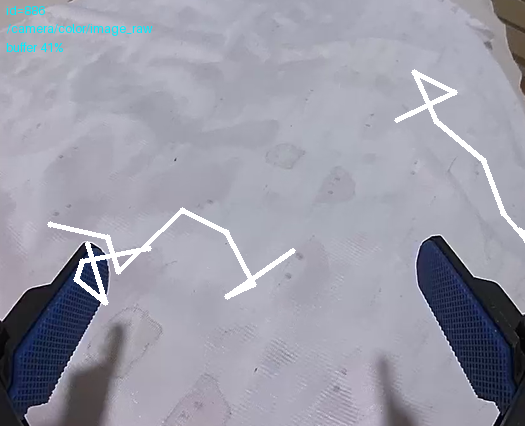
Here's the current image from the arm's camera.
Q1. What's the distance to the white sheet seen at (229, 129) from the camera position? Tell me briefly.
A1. Around 9.8 inches.

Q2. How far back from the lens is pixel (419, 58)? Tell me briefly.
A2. 14.0 inches, roughly.

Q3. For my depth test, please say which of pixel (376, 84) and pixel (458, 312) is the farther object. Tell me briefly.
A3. Pixel (376, 84), I'd say.

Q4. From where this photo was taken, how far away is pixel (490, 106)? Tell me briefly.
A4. Somewhere near 12.8 inches.

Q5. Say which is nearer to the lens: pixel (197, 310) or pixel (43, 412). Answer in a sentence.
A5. Pixel (43, 412) sits closer.

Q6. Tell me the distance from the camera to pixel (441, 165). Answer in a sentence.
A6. It's roughly 10.1 inches from the lens.

